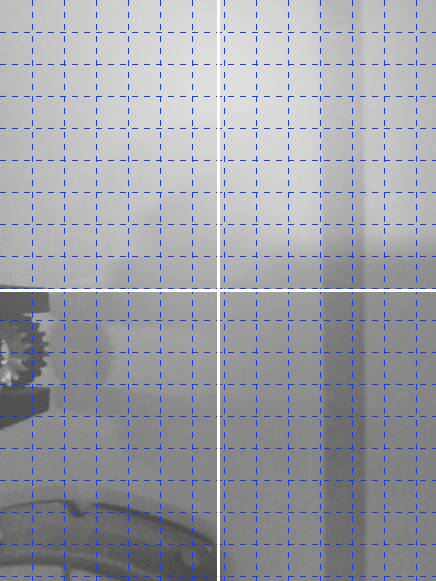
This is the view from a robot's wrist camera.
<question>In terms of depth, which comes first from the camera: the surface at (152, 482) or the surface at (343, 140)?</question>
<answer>The surface at (343, 140) is closer to the camera.</answer>
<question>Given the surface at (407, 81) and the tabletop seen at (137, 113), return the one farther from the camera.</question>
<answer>Probably the tabletop seen at (137, 113).</answer>
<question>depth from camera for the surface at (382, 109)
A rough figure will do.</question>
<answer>The camera is 123 mm from the surface at (382, 109).</answer>
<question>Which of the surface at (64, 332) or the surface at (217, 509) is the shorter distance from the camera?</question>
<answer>The surface at (217, 509) is nearer the lens.</answer>
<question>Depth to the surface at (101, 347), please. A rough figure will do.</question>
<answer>Its depth is about 157 mm.</answer>
